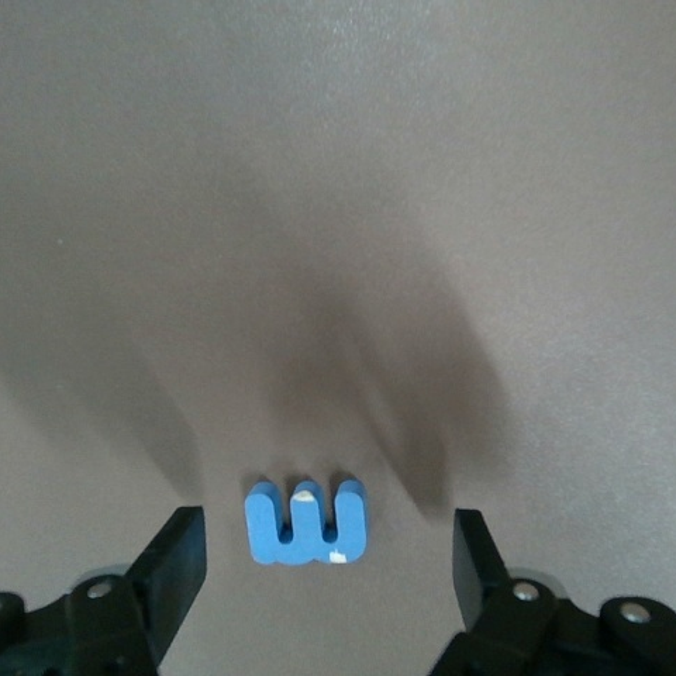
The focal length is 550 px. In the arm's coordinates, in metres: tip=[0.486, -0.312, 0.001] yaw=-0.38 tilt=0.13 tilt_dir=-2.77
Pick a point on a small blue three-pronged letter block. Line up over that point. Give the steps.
Small blue three-pronged letter block: pixel (309, 520)
Spot straight below the gripper: (328, 548)
Offset right in the picture ≈ -0.005 m
Offset up in the picture ≈ 0.009 m
Picture right, in the arm's axes = (cos(yaw), sin(yaw)) = (cos(-0.38), sin(-0.38)) = (0.929, -0.371)
Picture up, in the arm's axes = (-sin(yaw), cos(yaw)) = (0.371, 0.929)
Move = offset right * picture right + offset up * picture up = -0.005 * (0.929, -0.371) + 0.009 * (0.371, 0.929) = (-0.001, 0.010) m
Goal = tip + move = (0.486, -0.312) + (-0.001, 0.010) = (0.485, -0.302) m
Length of the move = sqrt((-0.001)^2 + 0.010^2) = 0.010 m
Lined up before moving (within 0.02 m)? 0.010 < 0.02, so yes
